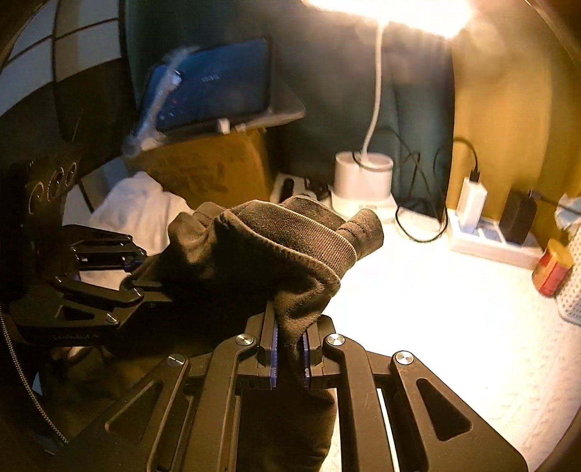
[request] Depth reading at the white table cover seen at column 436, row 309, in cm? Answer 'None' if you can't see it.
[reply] 18.1
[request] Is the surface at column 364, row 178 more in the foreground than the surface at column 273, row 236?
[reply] No
